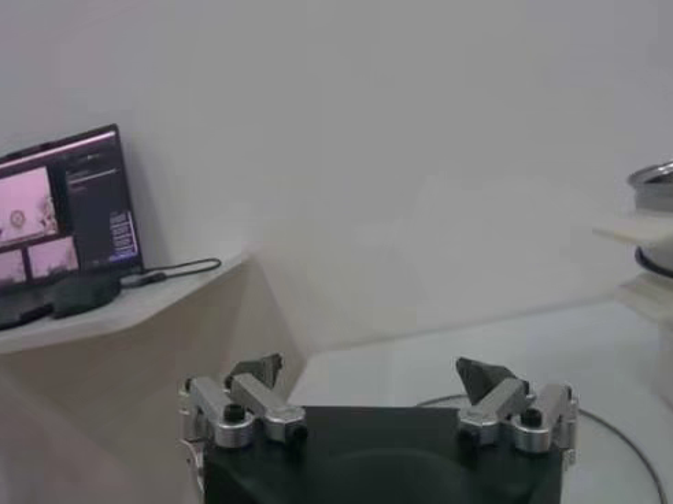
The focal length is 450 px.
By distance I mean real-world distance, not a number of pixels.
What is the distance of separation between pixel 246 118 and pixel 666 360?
0.653 meters

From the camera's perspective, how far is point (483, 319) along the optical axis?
0.727 metres

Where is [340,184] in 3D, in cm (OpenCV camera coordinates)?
(0.7, -11.0, 73.5)

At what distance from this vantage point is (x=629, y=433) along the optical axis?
401 mm

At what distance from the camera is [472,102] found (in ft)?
2.209

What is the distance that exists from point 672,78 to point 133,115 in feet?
2.755

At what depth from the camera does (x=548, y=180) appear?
673mm

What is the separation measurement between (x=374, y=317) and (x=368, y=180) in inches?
9.05

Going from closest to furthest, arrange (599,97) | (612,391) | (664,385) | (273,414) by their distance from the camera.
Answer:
(273,414) → (664,385) → (612,391) → (599,97)

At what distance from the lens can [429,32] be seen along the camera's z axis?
0.666 m

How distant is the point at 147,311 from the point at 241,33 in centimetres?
47.6

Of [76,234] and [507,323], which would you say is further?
[76,234]

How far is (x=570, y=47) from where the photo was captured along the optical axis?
0.634 meters

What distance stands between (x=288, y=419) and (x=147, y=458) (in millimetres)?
913

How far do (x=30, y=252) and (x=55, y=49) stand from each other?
353 millimetres

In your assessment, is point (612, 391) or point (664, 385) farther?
point (612, 391)

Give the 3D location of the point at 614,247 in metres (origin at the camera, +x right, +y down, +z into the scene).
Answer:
(0.427, -0.008, 0.672)

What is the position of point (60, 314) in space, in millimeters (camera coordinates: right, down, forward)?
(-306, 69, 509)

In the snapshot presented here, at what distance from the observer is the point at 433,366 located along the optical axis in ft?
2.059

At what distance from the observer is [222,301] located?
81.5 centimetres

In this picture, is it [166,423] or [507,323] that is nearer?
[507,323]

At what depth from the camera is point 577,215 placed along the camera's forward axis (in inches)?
26.54

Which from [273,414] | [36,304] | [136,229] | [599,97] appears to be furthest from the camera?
[136,229]
